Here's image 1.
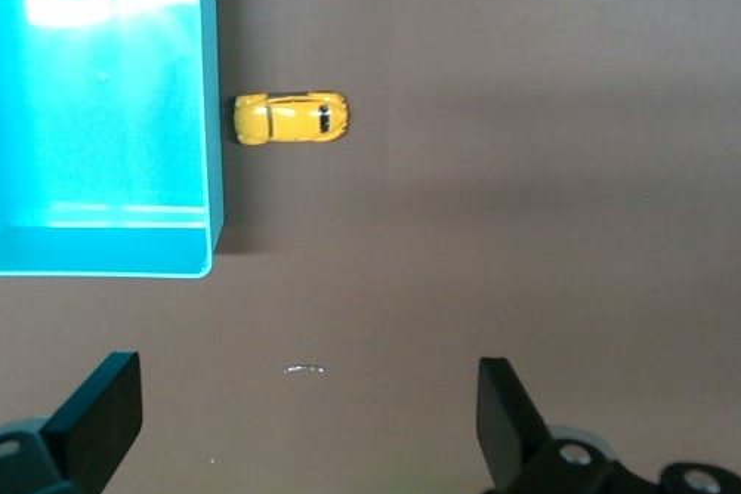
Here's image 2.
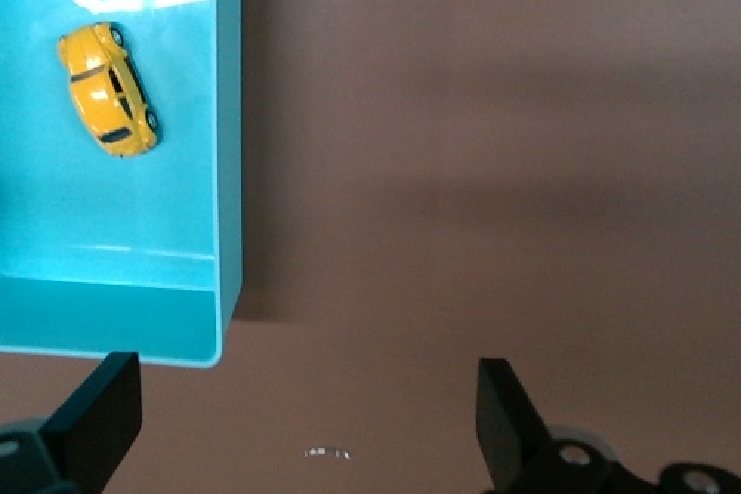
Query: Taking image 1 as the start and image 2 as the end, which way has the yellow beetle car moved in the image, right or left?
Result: Left.
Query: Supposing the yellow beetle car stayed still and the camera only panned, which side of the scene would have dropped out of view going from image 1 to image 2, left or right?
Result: Left.
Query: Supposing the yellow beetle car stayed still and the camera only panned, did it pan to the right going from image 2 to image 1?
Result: No.
